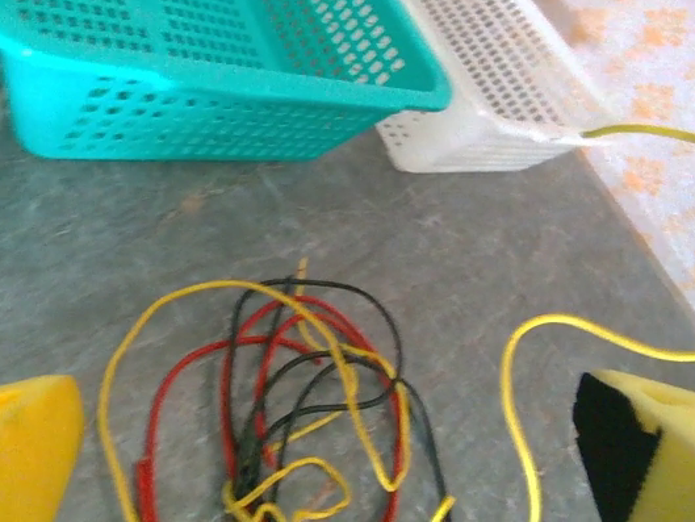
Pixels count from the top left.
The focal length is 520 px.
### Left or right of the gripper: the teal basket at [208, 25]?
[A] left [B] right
[A] left

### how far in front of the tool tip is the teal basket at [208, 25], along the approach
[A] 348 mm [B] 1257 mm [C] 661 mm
[A] 348 mm

